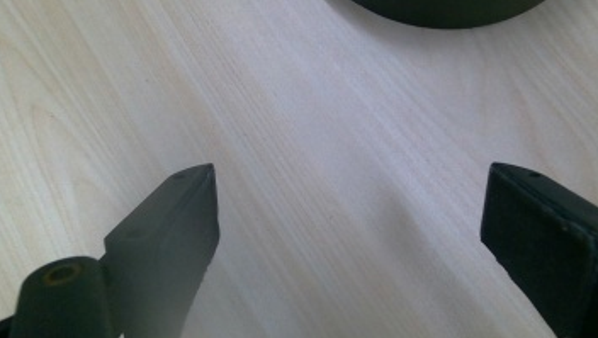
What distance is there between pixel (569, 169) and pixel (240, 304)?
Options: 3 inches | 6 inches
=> 6 inches
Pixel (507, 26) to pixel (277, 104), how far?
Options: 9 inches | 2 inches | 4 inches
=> 4 inches
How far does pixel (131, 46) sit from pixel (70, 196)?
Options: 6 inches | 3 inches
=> 3 inches
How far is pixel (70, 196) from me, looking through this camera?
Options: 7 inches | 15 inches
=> 7 inches
